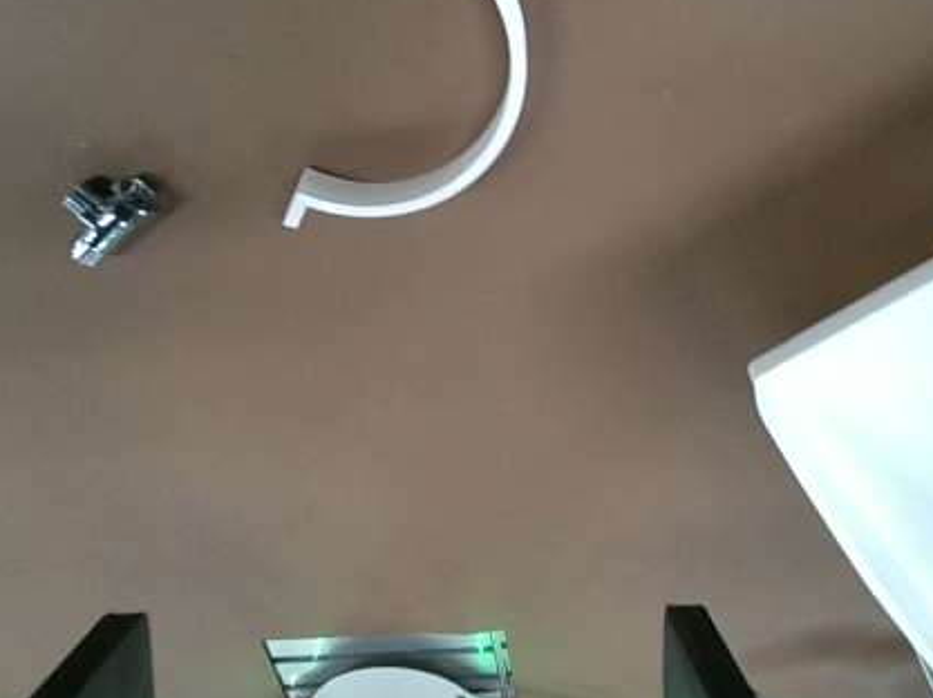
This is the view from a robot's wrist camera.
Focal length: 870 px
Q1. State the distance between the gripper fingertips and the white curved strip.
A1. 31.7 cm

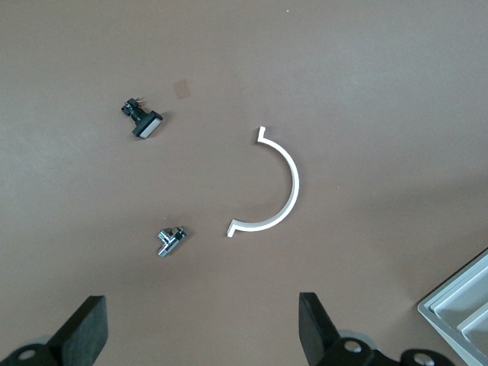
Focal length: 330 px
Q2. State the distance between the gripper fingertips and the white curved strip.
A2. 38.9 cm

